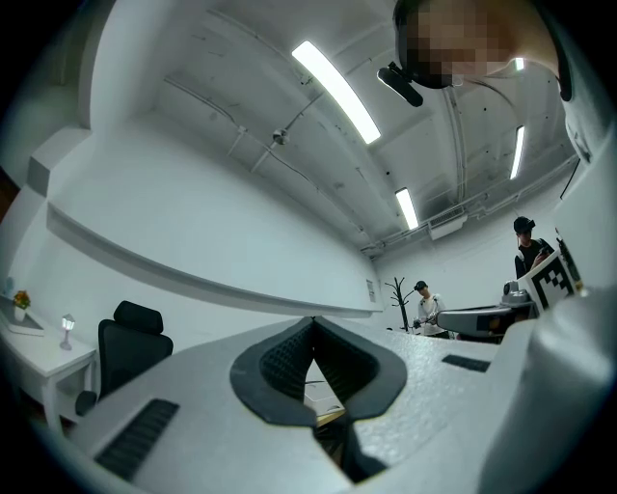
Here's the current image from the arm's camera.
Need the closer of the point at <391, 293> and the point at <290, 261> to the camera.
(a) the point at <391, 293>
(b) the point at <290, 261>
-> b
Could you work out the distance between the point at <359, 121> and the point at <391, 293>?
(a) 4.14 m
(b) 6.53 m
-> a
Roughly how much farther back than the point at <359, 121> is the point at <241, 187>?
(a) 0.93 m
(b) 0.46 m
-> b
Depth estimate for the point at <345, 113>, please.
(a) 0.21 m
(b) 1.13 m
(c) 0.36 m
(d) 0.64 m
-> b
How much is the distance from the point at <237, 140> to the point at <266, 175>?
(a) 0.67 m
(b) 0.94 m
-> a
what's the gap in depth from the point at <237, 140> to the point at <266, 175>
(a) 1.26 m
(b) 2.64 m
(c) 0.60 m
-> c
